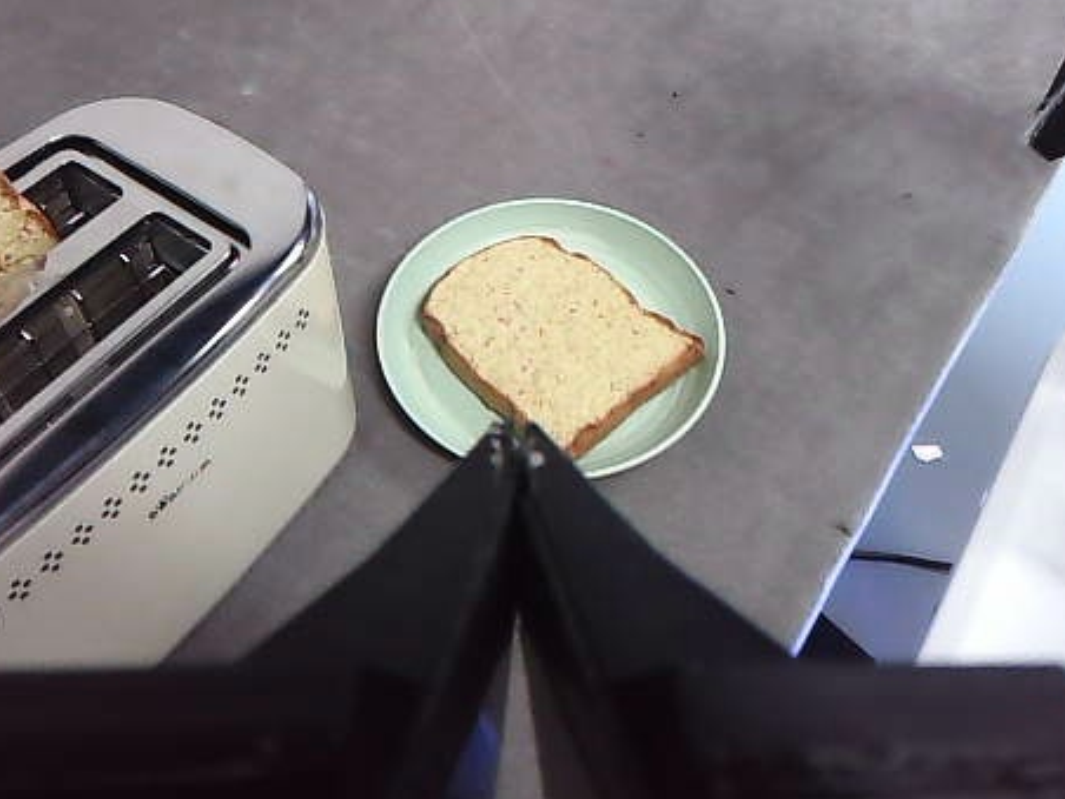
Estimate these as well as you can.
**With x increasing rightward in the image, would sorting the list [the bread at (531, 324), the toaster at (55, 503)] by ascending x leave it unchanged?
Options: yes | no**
no

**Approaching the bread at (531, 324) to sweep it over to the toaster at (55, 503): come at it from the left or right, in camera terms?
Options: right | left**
right

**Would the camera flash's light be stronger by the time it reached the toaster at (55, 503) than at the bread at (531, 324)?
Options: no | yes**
yes

